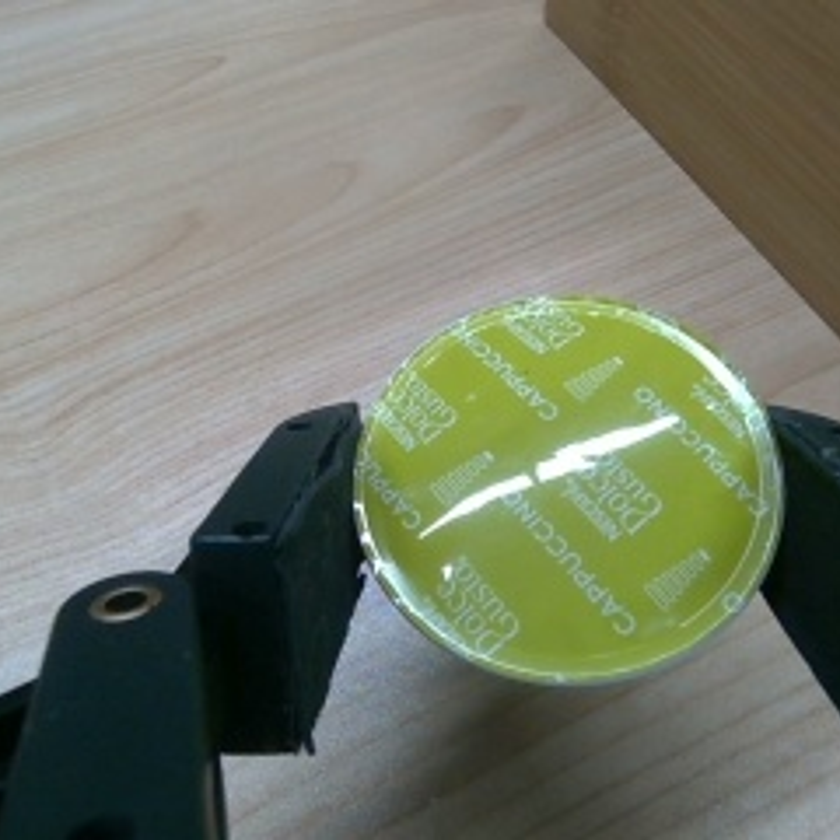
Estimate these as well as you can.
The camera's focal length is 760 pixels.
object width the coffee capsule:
2 inches
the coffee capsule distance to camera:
3 inches
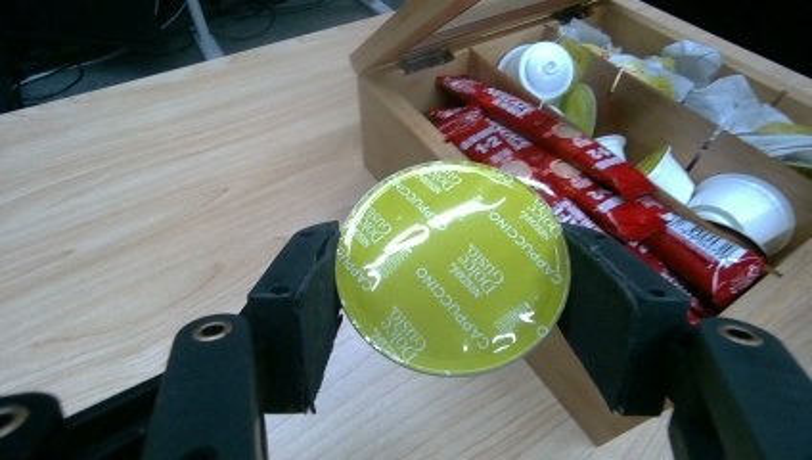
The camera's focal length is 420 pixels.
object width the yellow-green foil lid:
2 inches
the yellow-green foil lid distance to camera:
3 inches
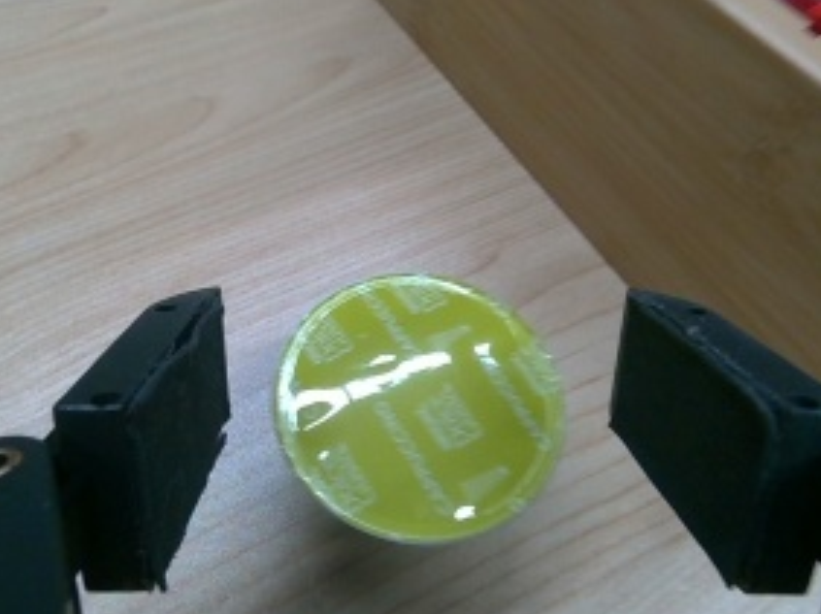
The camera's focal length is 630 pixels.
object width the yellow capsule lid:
2 inches
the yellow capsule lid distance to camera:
4 inches
